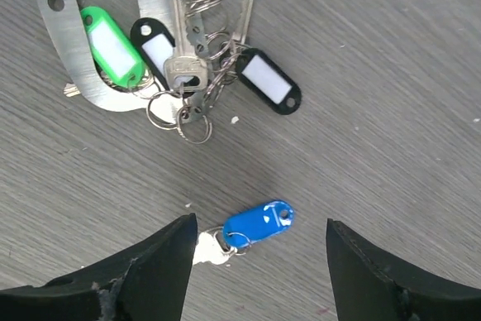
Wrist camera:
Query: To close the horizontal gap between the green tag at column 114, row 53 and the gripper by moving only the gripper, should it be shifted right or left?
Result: left
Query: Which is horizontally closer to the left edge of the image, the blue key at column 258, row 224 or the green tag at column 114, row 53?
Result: the green tag
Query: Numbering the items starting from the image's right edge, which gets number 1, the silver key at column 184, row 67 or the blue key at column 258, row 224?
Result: the blue key
